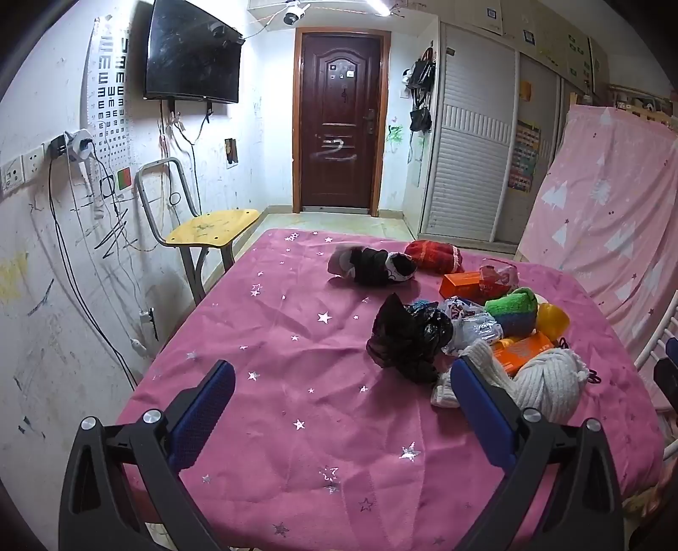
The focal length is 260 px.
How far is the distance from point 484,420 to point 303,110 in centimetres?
273.7

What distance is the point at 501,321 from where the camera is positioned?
21.1cm

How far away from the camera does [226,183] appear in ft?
5.130

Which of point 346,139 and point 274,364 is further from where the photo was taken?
point 346,139

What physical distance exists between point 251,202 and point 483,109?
214.7 cm

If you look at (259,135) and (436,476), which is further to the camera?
(259,135)

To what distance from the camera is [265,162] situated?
2.330 meters

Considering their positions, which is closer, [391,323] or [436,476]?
[436,476]

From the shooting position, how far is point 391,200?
2579 millimetres

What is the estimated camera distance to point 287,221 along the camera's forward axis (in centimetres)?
244.7

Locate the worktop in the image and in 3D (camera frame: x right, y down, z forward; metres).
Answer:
[297,424], at (-0.029, 0.089, 0.153)

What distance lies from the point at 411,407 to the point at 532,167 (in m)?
2.623

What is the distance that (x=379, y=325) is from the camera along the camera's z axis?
17.8 centimetres

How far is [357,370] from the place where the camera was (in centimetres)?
19.4

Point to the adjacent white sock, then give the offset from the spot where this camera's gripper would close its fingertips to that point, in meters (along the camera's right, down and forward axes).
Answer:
[547, 386], offset (0.134, 0.028, -0.010)

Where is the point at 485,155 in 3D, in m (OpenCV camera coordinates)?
(1.186, -1.100, 1.697)

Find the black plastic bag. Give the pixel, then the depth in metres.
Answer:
(409,335), 0.177 metres

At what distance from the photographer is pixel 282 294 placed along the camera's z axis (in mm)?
270

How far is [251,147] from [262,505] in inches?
93.55

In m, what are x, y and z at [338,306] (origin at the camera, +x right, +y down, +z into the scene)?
(-0.003, 0.017, 0.260)
